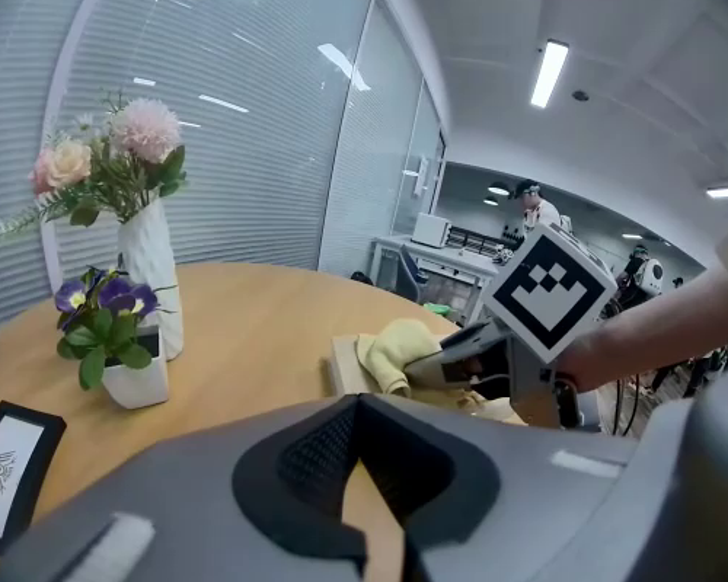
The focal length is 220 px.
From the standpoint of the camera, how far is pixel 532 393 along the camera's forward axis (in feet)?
0.405

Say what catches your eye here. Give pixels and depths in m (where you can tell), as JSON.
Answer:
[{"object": "small potted purple plant", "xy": [112, 344]}, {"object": "yellow cloth", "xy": [398, 352], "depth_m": 0.236}]

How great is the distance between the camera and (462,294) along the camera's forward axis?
3.342 m

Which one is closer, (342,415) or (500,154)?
(342,415)

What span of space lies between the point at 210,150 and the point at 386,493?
82.7 centimetres

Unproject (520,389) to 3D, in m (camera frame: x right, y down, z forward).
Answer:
(0.110, 0.070, 0.129)

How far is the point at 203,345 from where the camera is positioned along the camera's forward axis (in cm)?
27.7

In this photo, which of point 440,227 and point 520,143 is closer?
point 440,227

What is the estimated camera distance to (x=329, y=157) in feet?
3.303

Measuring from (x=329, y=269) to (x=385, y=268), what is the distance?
0.742 m

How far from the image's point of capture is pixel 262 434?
0.218ft

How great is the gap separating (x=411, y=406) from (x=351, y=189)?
4.552 feet

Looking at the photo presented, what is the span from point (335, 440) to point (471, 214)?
15.059 feet

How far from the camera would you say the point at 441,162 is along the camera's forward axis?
347.6 cm

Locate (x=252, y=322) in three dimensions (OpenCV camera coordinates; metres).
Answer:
(-0.198, 0.056, 0.364)

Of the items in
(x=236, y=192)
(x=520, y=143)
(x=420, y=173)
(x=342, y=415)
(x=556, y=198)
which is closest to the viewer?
(x=342, y=415)

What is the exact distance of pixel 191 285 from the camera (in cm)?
43.3

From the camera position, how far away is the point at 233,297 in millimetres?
432
